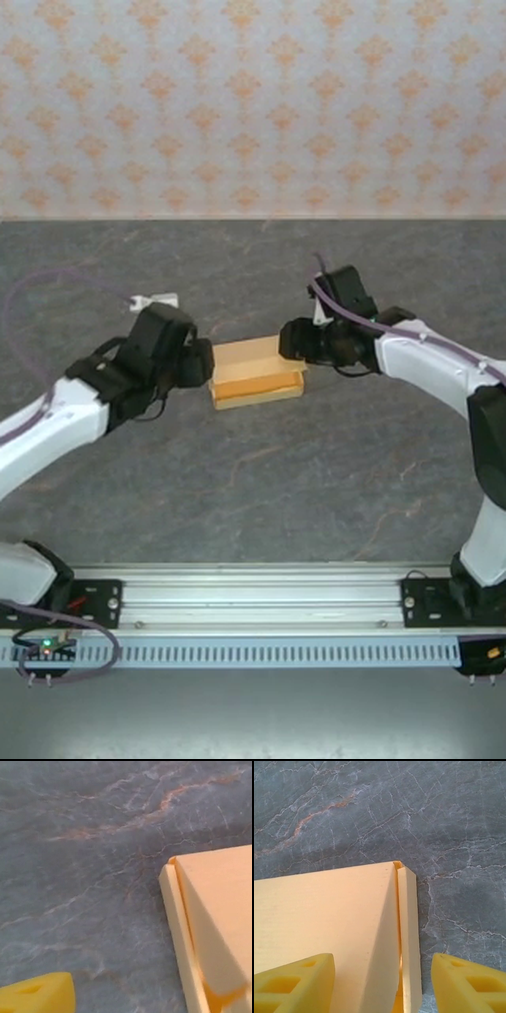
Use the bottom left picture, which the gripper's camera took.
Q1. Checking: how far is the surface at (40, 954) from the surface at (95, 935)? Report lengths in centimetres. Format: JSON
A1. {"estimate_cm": 3.8}

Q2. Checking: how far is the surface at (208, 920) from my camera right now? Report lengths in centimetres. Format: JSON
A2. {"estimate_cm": 17.1}

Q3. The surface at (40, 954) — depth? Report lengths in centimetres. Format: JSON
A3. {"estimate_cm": 23.0}

